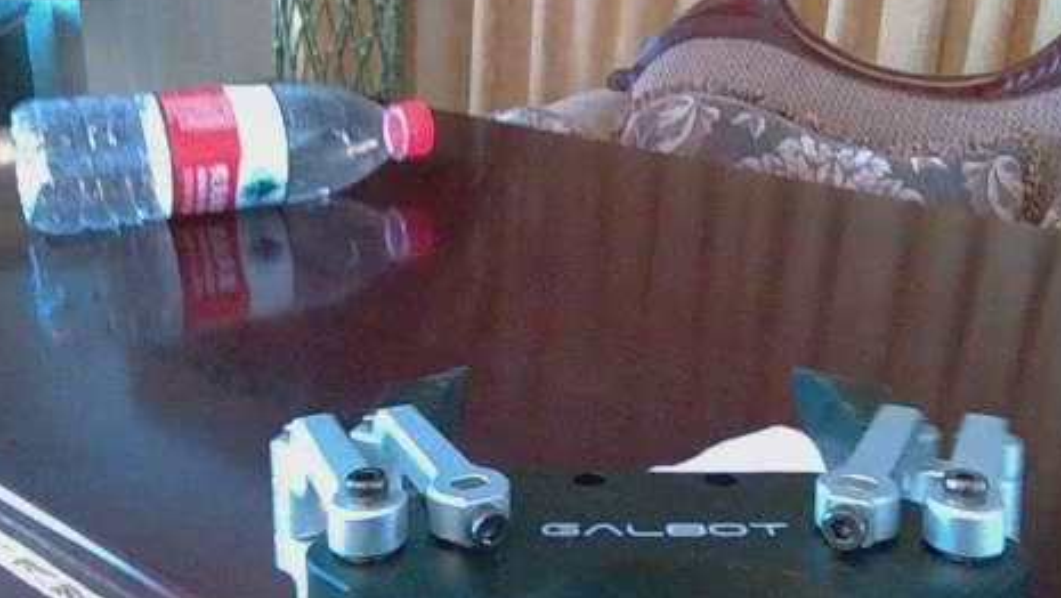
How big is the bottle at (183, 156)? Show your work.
Physical size ~ 20.5 cm
Edges: (17, 170), (435, 136)
Size in the image = sqrt((435 - 17)**2 + (170 - 136)**2) = 419 px
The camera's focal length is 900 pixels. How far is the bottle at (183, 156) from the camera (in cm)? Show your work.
Distance from the camera = focal length * physical size / size in the image = 900 * 20.5 / 419 = 44.0 cm
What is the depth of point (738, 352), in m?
0.353
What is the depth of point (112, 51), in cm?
248.6
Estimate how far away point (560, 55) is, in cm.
260.3
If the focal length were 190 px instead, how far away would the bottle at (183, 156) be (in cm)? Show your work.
Distance from the camera = focal length * physical size / size in the image = 190 * 20.5 / 419 = 9.3 cm
